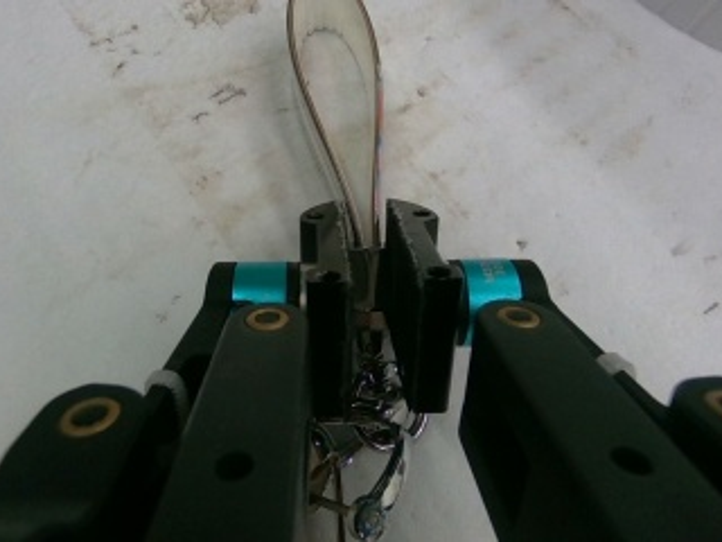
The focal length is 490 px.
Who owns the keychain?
The photo doesn't show who owns it.

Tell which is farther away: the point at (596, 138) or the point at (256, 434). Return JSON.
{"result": "point at (596, 138)"}

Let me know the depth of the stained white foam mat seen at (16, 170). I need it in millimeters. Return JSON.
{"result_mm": 105}

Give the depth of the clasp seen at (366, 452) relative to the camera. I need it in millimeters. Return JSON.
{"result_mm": 90}

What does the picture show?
A black robotic gripper with teal parts holds a keychain with a looped strap and shiny metal pieces above a stained white surface.

